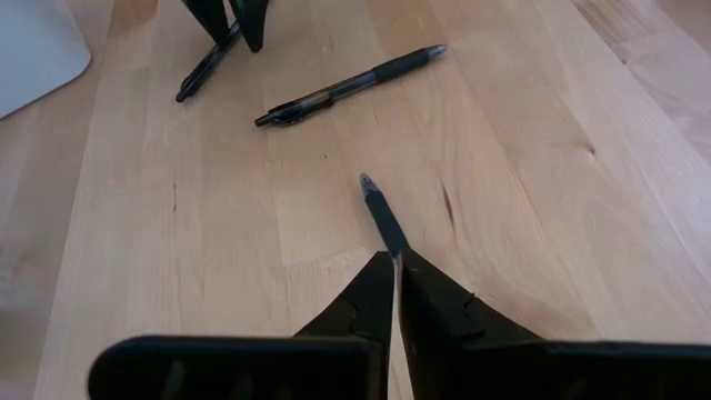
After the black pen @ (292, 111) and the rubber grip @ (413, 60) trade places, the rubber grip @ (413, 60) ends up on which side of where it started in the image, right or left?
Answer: Left.
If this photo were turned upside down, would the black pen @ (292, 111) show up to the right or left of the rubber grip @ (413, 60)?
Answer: Right.
